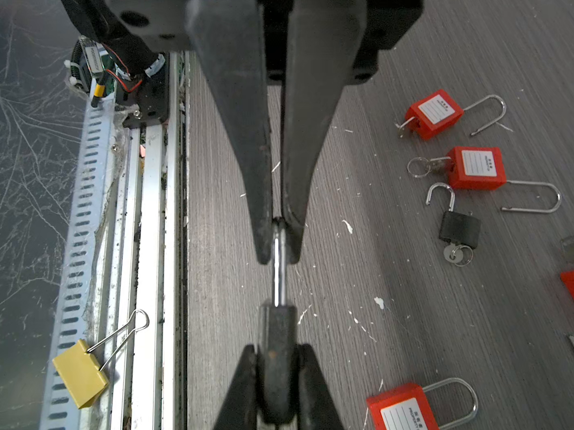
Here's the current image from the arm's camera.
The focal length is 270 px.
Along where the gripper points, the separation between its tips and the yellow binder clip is 10.0cm.
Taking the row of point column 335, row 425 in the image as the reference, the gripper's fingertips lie above it.
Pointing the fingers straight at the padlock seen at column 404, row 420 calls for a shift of 10.3cm to the right and 15.4cm down.
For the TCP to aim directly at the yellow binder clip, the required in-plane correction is 17.9cm to the left and 15.4cm down.
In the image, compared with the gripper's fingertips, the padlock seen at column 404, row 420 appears lower.
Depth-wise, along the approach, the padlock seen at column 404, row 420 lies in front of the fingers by 5.7cm.
